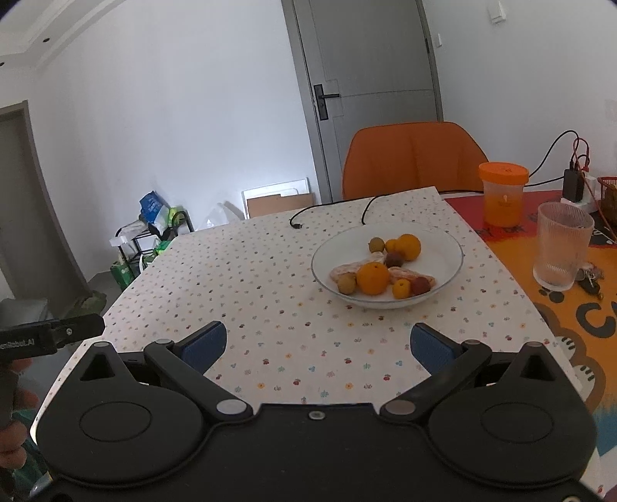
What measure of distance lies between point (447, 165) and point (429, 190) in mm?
223

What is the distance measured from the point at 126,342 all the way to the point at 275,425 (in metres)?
0.436

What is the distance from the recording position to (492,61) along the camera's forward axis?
850 millimetres

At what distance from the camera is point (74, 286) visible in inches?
79.91

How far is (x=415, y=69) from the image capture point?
1.462 m

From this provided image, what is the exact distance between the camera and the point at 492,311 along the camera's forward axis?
293mm

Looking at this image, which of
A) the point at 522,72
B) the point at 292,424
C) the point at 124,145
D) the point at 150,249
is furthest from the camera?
the point at 150,249

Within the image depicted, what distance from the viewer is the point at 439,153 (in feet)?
2.613

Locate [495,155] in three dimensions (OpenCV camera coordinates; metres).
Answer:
(0.840, -0.473, 1.110)

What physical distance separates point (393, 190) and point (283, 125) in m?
1.160

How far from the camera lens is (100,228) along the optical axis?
2.054 metres

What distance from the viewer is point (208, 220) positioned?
5.855 ft

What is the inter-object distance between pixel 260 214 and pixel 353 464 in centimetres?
192.2

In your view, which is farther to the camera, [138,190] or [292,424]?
[138,190]

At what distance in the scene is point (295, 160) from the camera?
1.804 metres

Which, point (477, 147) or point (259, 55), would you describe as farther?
point (259, 55)

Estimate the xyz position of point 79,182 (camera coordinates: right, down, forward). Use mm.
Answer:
(-2093, -648, 1833)

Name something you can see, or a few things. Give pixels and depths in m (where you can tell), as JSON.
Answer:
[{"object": "white bowl", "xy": [443, 239], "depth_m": 0.392}, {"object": "orange-lidded jar", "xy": [502, 192], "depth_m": 0.427}, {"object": "ribbed glass", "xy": [560, 247]}]
